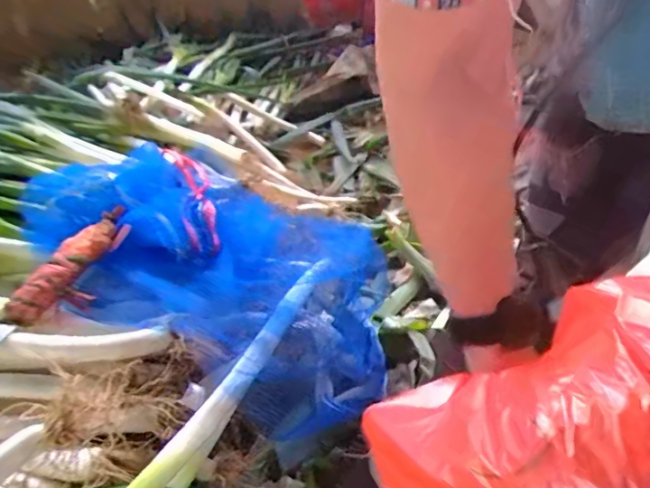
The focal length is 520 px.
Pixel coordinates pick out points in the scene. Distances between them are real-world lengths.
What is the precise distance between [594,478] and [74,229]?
0.73 meters

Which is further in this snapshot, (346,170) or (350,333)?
(346,170)

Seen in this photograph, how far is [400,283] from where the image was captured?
2.442 ft

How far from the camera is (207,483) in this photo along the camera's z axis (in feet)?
1.47

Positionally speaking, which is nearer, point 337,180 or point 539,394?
point 539,394

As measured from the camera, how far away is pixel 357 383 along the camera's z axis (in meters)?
0.60

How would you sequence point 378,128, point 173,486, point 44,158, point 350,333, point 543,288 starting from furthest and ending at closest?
point 378,128 → point 44,158 → point 350,333 → point 173,486 → point 543,288

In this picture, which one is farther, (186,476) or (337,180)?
(337,180)

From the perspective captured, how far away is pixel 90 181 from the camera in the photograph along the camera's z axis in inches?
25.72

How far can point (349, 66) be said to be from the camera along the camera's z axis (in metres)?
1.37

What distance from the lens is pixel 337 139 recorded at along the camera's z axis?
119.8 cm

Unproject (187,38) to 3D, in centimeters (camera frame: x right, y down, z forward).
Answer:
(-43.7, -65.3, 166.4)

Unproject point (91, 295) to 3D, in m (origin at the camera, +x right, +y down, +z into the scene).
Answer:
(-0.239, 0.052, 0.535)

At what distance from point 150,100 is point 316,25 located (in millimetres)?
1095

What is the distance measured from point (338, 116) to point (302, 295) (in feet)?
2.73

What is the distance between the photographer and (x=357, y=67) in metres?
1.39

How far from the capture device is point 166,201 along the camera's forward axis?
2.017 ft

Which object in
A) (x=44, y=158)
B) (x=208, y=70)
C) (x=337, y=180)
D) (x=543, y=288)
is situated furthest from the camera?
(x=208, y=70)

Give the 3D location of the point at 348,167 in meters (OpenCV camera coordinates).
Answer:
(0.048, -0.158, 1.071)

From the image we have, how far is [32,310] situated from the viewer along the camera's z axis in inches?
19.67

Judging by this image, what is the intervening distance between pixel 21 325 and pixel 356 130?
2.941 ft

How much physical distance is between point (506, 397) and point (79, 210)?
647 millimetres

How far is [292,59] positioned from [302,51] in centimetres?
7.0
